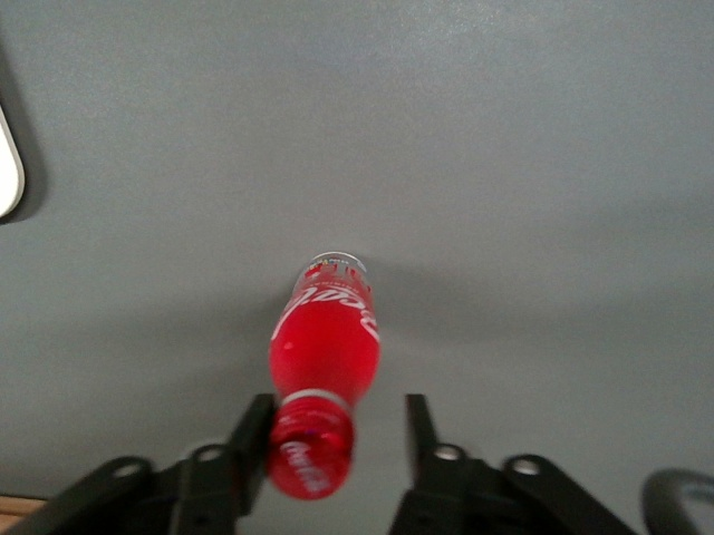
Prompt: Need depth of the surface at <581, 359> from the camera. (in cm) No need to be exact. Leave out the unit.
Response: 32

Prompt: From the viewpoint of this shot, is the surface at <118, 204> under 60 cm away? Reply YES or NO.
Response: YES

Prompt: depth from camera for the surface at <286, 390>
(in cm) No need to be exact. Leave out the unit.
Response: 15

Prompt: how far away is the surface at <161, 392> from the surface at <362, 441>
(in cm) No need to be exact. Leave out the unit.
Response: 16

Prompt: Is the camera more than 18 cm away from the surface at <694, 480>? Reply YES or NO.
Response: YES

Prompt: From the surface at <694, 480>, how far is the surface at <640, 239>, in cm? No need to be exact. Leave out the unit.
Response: 22

